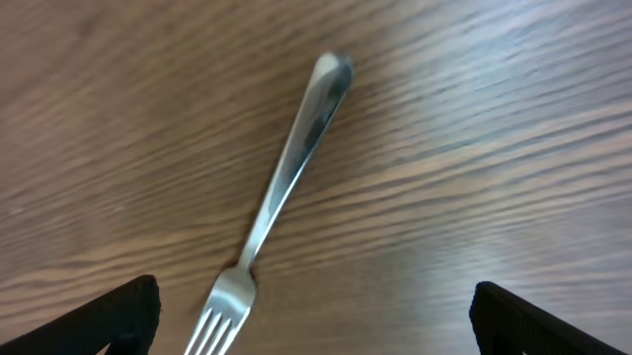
Question: the silver fork @ (233, 292) less than 7.9 cm from the end effector fingertips
True or false?
Answer: false

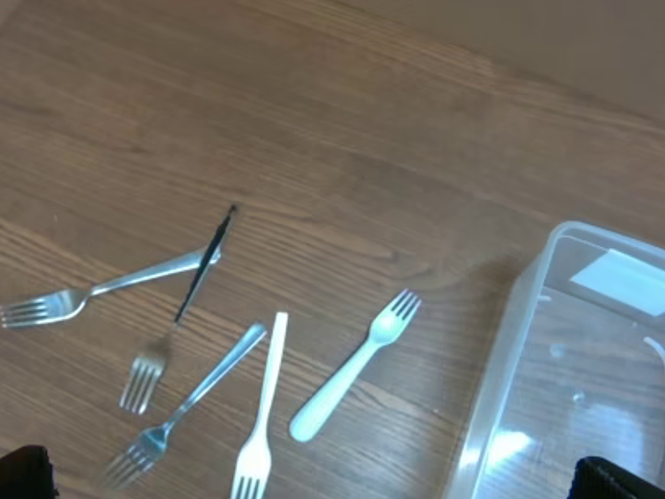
Question: the white plastic fork @ (394, 318) less than 20 cm from the end effector fingertips
True or false?
Answer: false

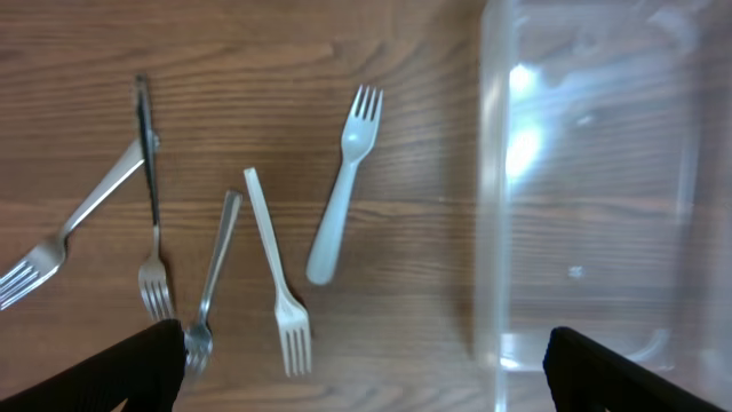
Question: the silver fork @ (199, 338) less than 10 cm from the end effector fingertips
True or false?
Answer: false

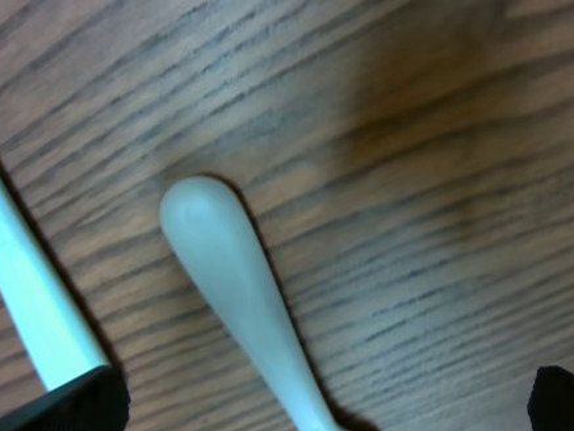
Question: the white plastic utensil @ (208, 229) less than 2.1 cm from the end effector fingertips
True or false?
Answer: false

